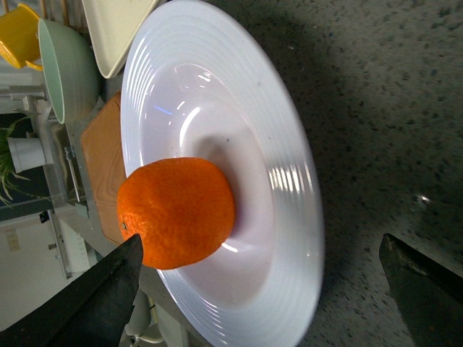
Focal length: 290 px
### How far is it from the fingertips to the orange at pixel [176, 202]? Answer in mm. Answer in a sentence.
The gap from the gripper tips to the orange at pixel [176, 202] is around 70 millimeters.

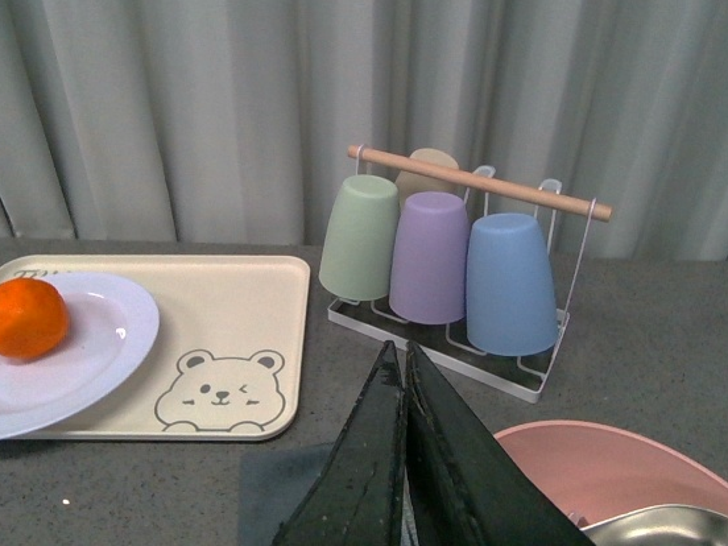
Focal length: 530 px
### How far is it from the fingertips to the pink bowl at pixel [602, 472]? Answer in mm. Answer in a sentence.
The gap from the gripper tips to the pink bowl at pixel [602, 472] is around 315 millimeters.

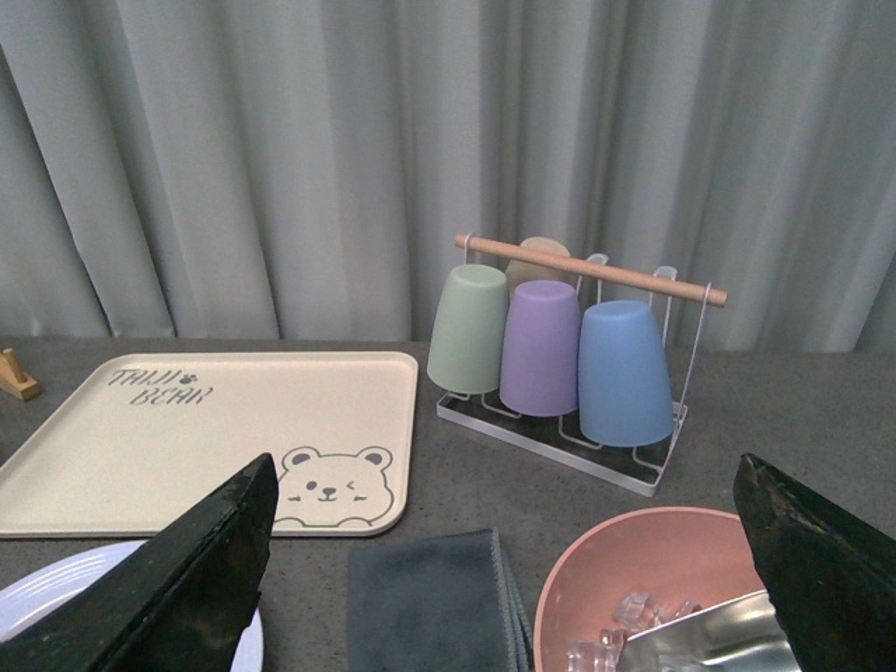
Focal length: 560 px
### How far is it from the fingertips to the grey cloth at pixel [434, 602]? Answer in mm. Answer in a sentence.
The gap from the gripper tips to the grey cloth at pixel [434, 602] is around 333 millimeters.

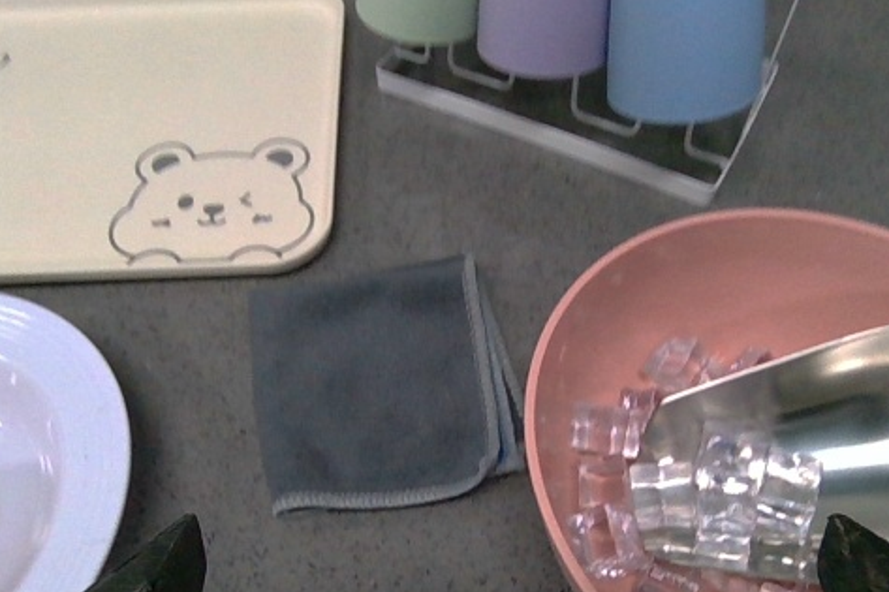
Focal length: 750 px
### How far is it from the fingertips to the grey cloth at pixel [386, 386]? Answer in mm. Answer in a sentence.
The gap from the gripper tips to the grey cloth at pixel [386, 386] is around 259 millimeters.

